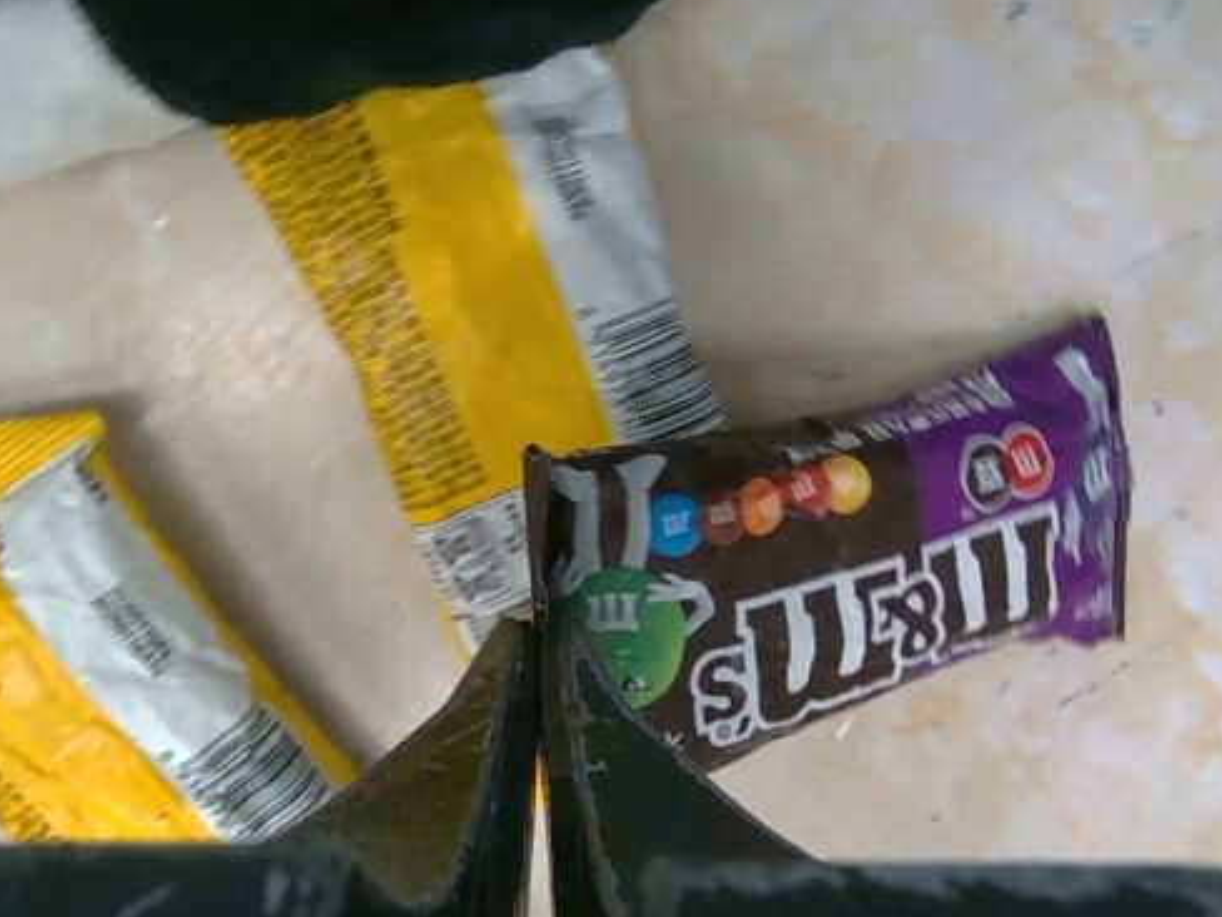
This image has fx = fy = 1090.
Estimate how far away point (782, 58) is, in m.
0.181
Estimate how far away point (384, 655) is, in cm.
19.8
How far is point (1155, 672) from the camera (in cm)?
21.6
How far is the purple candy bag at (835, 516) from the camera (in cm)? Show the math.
Real size ≈ 4.4 cm
Edges: (811, 418), (878, 693)
Apparent size = √((878 - 811)² + (693 - 418)²) = 283 px
Depth = focal length × real size / apparent size = 1090 × 4.4 / 283 = 16.9 cm
